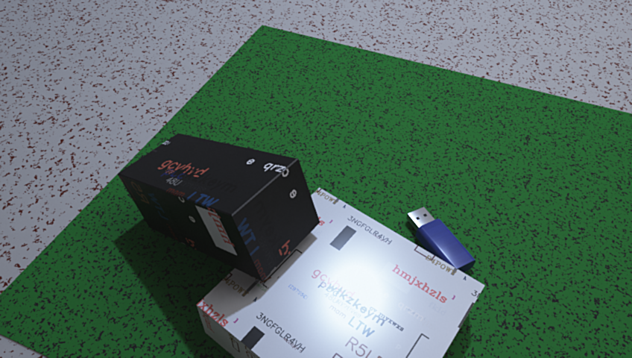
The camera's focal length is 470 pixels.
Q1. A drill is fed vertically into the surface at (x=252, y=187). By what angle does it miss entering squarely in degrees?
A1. 21

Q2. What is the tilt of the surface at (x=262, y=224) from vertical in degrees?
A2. 21

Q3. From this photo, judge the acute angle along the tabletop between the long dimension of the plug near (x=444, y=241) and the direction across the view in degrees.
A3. 62

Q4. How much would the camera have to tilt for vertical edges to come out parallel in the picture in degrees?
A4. 47

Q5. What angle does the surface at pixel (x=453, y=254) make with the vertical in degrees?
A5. 90

